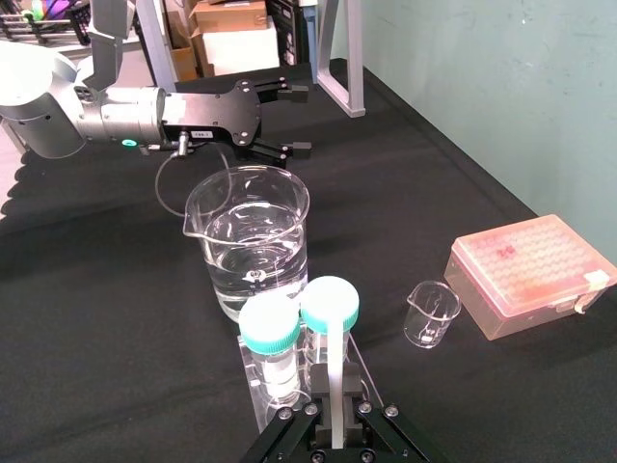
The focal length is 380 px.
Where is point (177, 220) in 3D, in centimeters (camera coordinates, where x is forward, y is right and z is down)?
(45.2, -16.0, -2.0)

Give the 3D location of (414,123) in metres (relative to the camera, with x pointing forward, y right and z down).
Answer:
(0.608, 0.163, -0.182)

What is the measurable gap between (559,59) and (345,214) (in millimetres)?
528

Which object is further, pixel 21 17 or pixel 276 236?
pixel 21 17

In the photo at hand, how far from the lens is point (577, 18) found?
616mm

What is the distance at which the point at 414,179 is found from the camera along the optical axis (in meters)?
0.505

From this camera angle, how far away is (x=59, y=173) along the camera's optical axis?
0.521 meters

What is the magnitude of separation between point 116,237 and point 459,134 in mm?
850

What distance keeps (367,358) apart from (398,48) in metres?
1.055

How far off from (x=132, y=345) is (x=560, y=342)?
0.383 metres

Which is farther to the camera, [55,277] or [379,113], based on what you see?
[379,113]

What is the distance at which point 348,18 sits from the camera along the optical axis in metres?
0.540

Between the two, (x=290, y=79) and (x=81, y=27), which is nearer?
(x=290, y=79)

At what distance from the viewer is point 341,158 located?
0.543 meters

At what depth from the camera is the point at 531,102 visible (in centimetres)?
74.1

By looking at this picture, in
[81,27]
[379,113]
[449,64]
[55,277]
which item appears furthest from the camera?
[81,27]

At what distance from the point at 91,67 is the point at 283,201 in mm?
201

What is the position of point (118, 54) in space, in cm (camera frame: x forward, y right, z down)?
(30.5, -15.8, -14.9)

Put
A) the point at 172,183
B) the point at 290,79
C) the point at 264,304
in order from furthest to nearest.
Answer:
the point at 290,79 > the point at 172,183 > the point at 264,304

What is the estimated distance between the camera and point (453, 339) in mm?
341

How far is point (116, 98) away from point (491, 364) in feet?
1.376

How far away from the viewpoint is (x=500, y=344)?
1.101 feet

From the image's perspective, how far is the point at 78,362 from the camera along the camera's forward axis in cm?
32.7
